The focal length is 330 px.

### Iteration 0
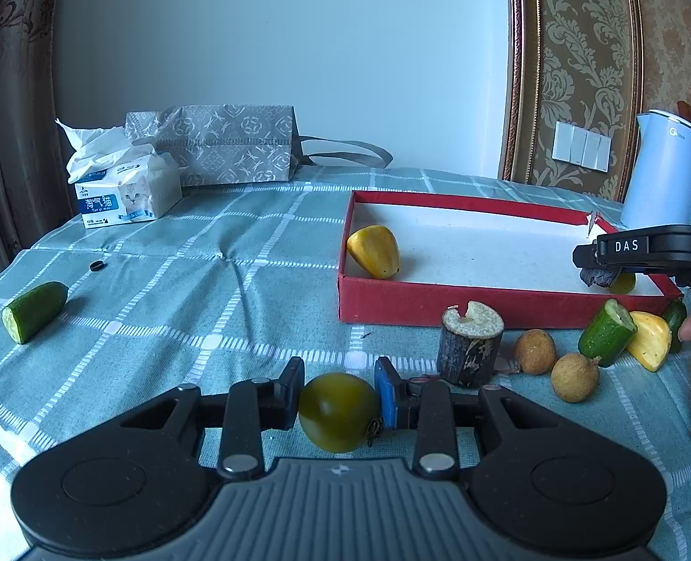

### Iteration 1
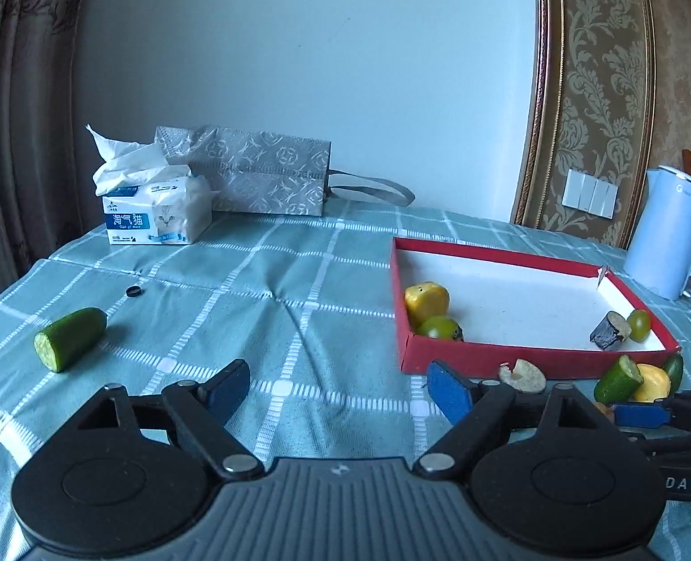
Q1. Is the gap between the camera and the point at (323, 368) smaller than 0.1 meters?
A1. Nope.

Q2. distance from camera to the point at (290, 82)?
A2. 0.677 meters.

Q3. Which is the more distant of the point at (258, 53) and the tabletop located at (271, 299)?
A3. The point at (258, 53).

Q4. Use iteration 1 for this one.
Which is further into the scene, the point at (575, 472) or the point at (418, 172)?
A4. The point at (418, 172).

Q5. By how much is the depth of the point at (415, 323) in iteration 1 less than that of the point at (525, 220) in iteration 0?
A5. 0.099 meters.

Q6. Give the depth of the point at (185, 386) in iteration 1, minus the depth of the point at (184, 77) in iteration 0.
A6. -0.563 meters.

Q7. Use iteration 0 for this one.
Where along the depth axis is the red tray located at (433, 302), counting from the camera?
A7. 0.198 meters.

